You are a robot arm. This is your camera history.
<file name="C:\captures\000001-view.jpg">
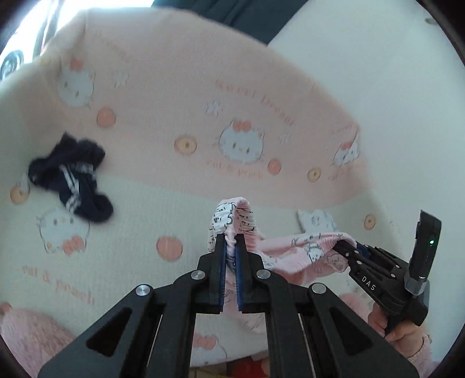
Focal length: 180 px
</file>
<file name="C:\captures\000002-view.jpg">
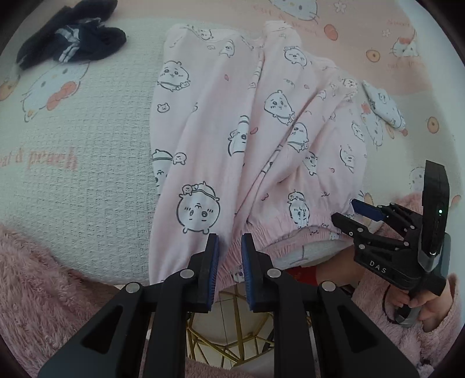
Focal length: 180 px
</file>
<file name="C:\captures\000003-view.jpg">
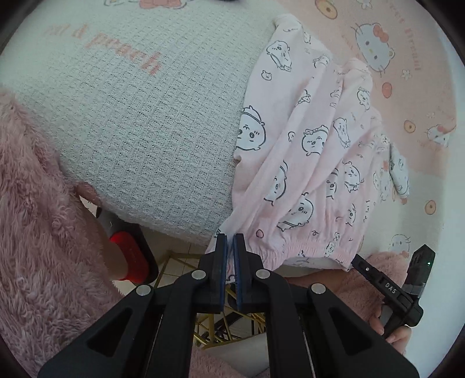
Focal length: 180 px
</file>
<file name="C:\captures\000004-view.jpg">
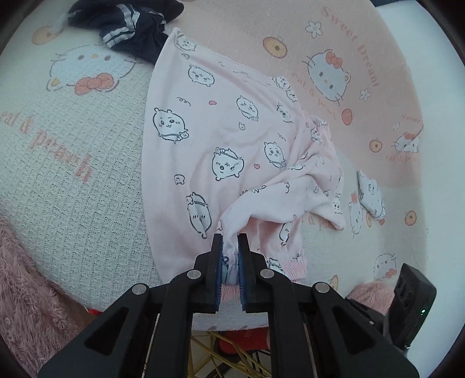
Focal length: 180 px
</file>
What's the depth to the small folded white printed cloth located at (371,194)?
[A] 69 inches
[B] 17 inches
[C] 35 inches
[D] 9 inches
[B]
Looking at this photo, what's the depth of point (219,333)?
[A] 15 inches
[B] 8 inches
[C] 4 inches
[A]
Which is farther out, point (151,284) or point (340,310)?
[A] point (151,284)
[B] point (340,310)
[A]
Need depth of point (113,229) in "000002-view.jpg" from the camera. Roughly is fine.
5 inches
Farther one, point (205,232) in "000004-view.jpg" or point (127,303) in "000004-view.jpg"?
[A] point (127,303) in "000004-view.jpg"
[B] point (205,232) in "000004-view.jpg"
[B]
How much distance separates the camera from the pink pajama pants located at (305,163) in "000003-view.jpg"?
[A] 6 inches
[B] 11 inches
[A]
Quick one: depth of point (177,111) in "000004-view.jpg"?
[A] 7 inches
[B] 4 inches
[A]
